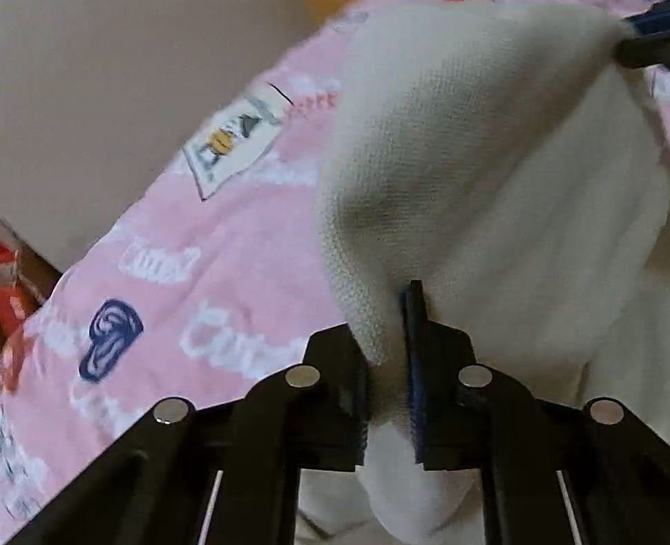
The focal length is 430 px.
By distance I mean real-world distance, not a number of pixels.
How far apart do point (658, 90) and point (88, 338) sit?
77.4cm

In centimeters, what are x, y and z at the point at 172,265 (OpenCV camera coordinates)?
(-19.3, -0.2, 48.4)

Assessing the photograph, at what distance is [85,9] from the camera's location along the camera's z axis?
33.51 inches

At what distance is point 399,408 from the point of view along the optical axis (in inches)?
4.21

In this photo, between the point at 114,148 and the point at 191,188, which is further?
the point at 114,148

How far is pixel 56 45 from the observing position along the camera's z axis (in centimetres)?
84.8

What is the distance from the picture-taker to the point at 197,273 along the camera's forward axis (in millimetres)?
464

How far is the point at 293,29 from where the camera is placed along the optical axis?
133.7cm

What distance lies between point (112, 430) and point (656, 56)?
53.6 centimetres

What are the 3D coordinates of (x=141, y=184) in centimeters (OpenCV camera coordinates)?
(-61.8, -25.2, 124.3)

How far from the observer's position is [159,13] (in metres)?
1.01

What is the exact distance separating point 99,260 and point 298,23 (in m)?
1.18

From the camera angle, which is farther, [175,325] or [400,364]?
[175,325]

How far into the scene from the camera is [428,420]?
7.7 cm

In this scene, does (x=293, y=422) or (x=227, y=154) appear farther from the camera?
(x=227, y=154)

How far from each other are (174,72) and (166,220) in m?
0.85

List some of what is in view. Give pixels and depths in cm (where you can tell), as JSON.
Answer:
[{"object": "pink printed bedspread", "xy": [166, 285], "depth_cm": 47.2}, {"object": "cream knitted garment", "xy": [491, 146]}]

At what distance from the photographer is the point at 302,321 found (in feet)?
1.27
